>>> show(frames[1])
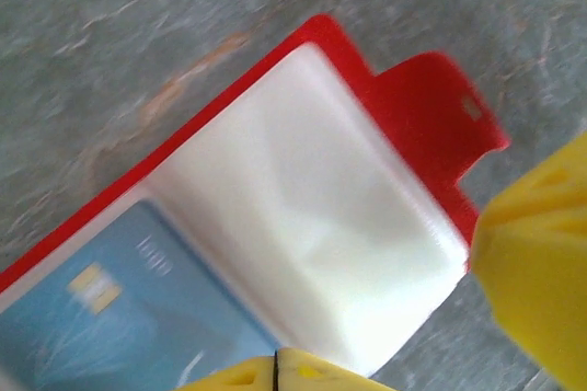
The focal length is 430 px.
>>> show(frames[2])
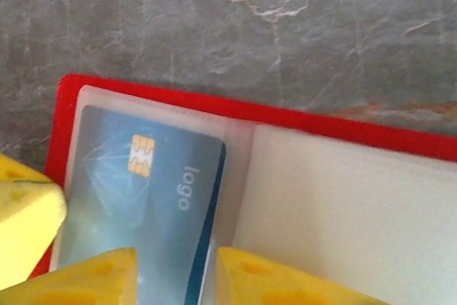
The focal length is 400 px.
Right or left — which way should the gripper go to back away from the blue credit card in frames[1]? Right
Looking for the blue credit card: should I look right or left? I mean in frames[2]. Left
